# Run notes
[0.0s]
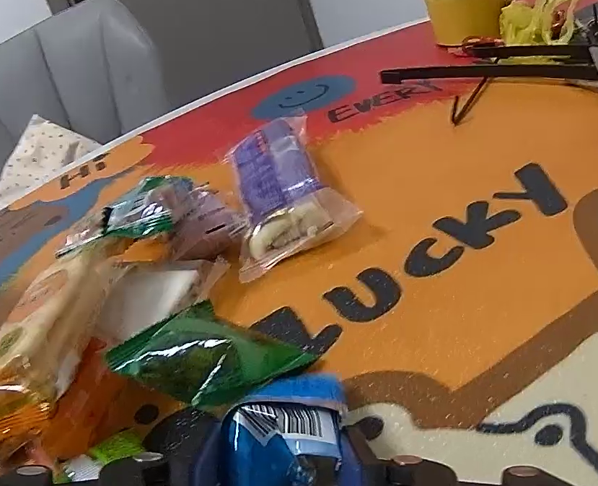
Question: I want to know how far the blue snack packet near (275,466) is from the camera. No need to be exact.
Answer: 127 mm

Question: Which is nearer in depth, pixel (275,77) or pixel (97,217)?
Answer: pixel (97,217)

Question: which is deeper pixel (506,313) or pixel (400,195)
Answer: pixel (400,195)

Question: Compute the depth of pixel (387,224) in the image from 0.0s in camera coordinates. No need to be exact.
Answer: 267 mm

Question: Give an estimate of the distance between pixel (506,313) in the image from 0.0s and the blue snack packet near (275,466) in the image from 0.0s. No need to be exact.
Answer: 113 mm

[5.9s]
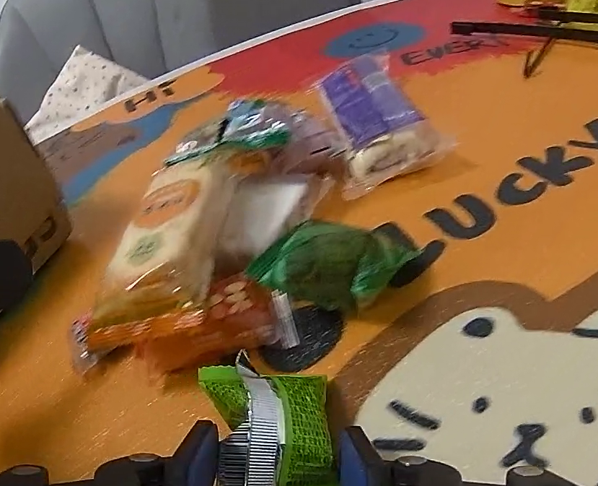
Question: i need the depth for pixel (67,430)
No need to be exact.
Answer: 208 mm

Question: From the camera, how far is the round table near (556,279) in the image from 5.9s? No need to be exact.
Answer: 204 mm

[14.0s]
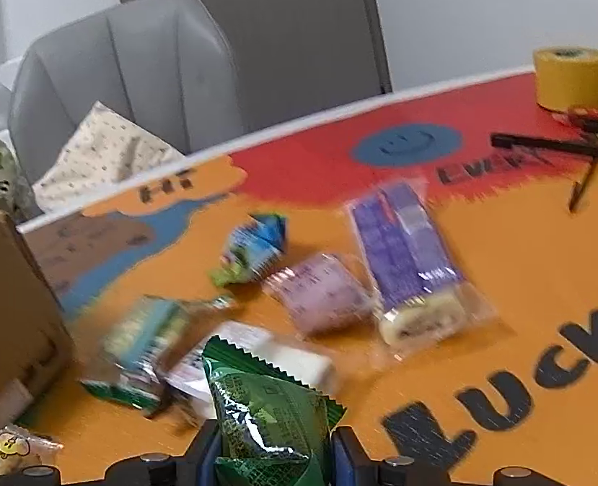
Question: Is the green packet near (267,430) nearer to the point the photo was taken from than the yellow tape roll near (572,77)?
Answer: yes

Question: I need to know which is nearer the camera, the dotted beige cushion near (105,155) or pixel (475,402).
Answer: pixel (475,402)

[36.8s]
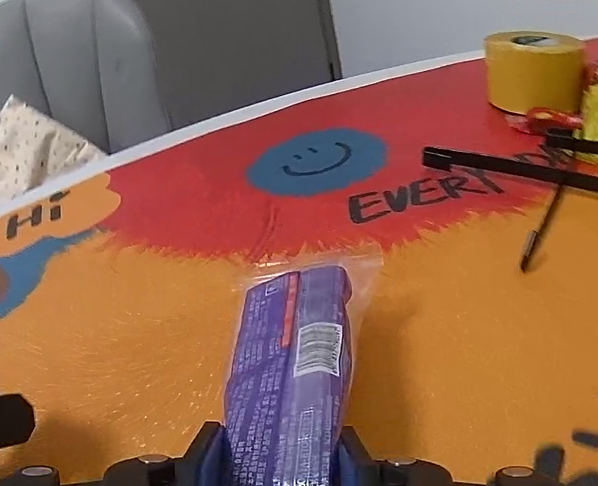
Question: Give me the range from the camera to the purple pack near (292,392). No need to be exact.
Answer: 138 mm

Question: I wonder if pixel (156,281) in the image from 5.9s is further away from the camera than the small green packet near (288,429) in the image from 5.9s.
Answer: yes

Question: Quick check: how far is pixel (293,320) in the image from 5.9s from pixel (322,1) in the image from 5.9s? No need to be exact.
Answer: 1998 mm

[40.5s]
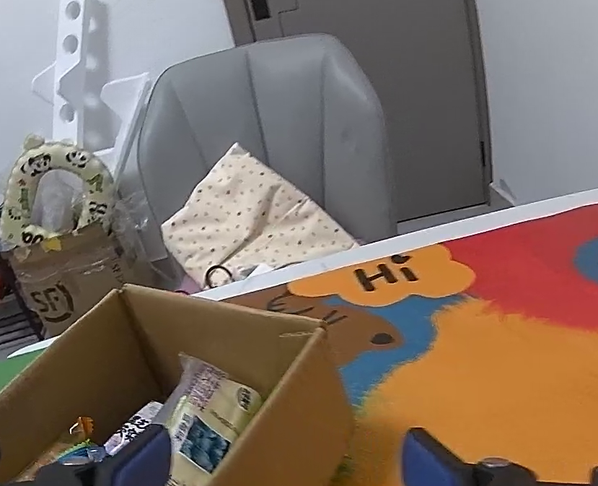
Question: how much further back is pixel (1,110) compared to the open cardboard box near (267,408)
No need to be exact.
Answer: 1481 mm

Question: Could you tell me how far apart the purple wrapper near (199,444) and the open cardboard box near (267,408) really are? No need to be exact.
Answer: 52 mm

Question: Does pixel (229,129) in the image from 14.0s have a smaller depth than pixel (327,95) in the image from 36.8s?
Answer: no

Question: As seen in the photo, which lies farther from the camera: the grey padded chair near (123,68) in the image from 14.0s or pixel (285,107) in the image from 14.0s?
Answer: pixel (285,107) in the image from 14.0s

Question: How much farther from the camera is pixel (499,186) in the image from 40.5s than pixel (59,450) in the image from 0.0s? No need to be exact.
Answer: 1868 mm

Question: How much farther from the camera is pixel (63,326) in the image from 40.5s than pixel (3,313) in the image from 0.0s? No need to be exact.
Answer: 1449 mm

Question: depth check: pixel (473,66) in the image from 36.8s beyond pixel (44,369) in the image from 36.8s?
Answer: yes

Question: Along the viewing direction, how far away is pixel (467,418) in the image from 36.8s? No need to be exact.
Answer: 184 mm

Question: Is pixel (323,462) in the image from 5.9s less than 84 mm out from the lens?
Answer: no

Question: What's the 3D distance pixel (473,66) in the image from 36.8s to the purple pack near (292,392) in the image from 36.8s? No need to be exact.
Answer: 426 mm

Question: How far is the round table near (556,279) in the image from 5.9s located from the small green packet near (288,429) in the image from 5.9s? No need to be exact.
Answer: 137 mm

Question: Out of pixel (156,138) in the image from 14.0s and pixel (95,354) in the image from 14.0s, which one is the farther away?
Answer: pixel (156,138) in the image from 14.0s

